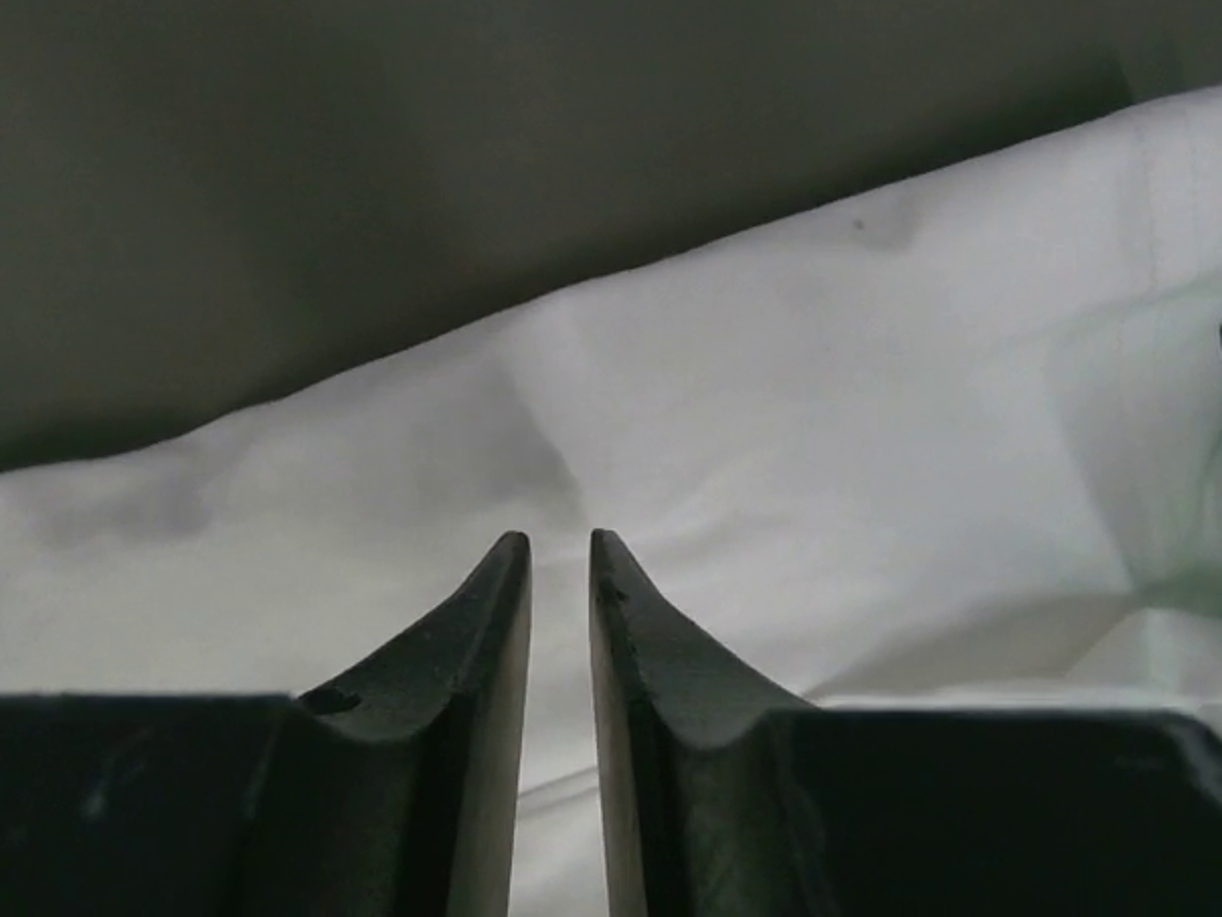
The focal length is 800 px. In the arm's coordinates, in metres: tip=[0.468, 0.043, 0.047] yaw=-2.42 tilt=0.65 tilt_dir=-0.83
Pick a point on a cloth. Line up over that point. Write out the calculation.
Cloth: at (895, 430)
Going straight down, the gripper lands at: (561, 516)
Error right in the image ≈ 0.069 m
Error up in the image ≈ 0.019 m
Image right, in the arm's axes = (cos(yaw), sin(yaw)) = (cos(-2.42), sin(-2.42)) = (-0.751, -0.661)
Image up, in the arm's axes = (-sin(yaw), cos(yaw)) = (0.661, -0.751)
Move = error right * image right + error up * image up = 0.069 * (-0.751, -0.661) + 0.019 * (0.661, -0.751) = (-0.039, -0.060) m
Goal = tip + move = (0.468, 0.043) + (-0.039, -0.060) = (0.429, -0.017) m
Length of the move = sqrt((-0.039)^2 + (-0.060)^2) = 0.072 m
Lined up before moving (within 0.02 m)? 0.072 >= 0.02, so no
